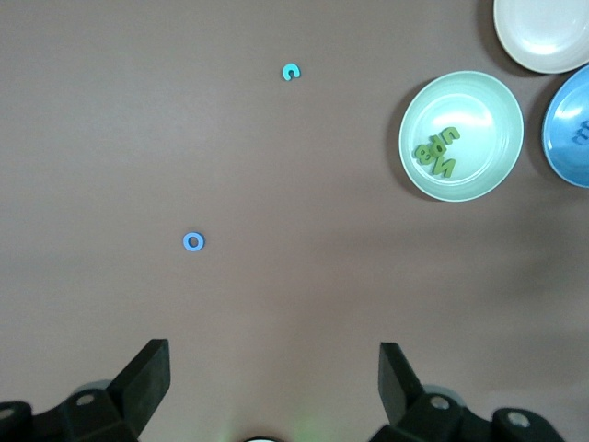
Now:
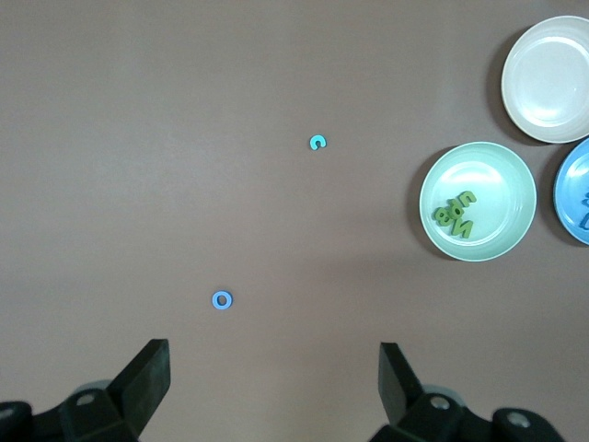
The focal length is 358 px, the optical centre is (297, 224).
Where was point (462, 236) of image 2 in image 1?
[443, 175]
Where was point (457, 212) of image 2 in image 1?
[439, 149]
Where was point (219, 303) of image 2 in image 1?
[191, 245]
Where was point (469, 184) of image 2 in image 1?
[453, 120]
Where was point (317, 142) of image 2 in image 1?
[291, 71]
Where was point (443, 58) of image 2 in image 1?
out of view
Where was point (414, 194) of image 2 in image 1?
[394, 130]
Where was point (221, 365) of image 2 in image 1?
[195, 307]
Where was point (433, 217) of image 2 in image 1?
[414, 155]
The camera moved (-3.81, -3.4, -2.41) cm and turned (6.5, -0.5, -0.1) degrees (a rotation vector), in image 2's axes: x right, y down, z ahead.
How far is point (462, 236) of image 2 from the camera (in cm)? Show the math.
Same point in image 1: (443, 175)
Lens distortion: small
Corrected for the turn = (443, 175) rotated by (-6.5, 0.5, 0.1) degrees = (445, 216)
Disparity in y = 216 − 236 = -20 px
Pixels from centre = 216 − 224 = -8 px
Depth = (focal length × move down − pixels from centre × move ahead) ÷ disparity = (358 × (-3.4) − (-8) × (-2.41)) ÷ (-20) = (-1217.2 − 19.28) ÷ (-20) = -1236.48 ÷ (-20) = 61.8 cm
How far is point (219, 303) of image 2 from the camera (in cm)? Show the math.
Same point in image 1: (191, 245)
Lens distortion: small
Corrected for the turn = (191, 245) rotated by (-6.5, 0.5, 0.1) degrees = (193, 286)
Disparity in x = 193 − 219 = -26 px
Pixels from centre = 193 − 297 = -104 px
Depth = (focal length × move right − pixels from centre × move ahead) ÷ disparity = (358 × (-3.81) − (-104) × (-2.41)) ÷ (-26) = (-1363.98 − 250.64) ÷ (-26) = -1614.62 ÷ (-26) = 62.1 cm
